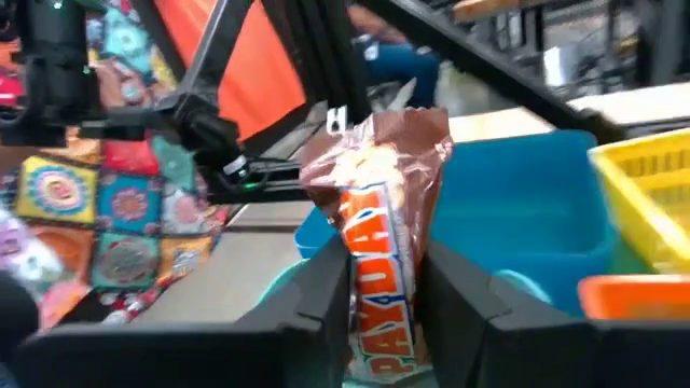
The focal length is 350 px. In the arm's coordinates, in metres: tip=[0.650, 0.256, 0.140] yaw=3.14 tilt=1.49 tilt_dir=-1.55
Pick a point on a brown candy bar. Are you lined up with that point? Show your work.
Brown candy bar: pixel (380, 233)
Where the gripper would land if it went straight down: (376, 252)
Offset right in the picture ~ 0.005 m
Offset up in the picture ~ -0.019 m (measured parallel to the ground, though from here the point appears above the landing spot)
Picture right, in the arm's axes = (cos(yaw), sin(yaw)) = (cos(3.14), sin(3.14)) = (-1.000, 0.002)
Picture up, in the arm's axes = (-sin(yaw), cos(yaw)) = (-0.002, -1.000)
Move = offset right * picture right + offset up * picture up = 0.005 * (-1.000, 0.002) + (-0.019) * (-0.002, -1.000) = (-0.005, 0.019) m
Goal = tip + move = (0.650, 0.256) + (-0.005, 0.019) = (0.645, 0.275) m
Length of the move = sqrt((-0.005)**2 + 0.019**2) = 0.01965 m
Lined up (within 0.02 m)? 0.01965 < 0.02, so yes
